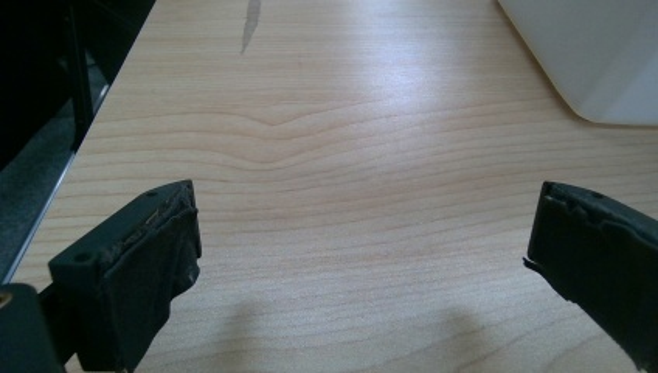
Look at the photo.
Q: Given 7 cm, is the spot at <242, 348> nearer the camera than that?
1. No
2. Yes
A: 1
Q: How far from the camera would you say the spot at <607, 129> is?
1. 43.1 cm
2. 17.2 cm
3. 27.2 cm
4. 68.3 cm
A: 2
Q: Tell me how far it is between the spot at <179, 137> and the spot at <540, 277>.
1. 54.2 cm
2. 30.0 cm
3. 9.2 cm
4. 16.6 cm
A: 4
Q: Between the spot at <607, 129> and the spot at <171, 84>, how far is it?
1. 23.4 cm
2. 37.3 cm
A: 1
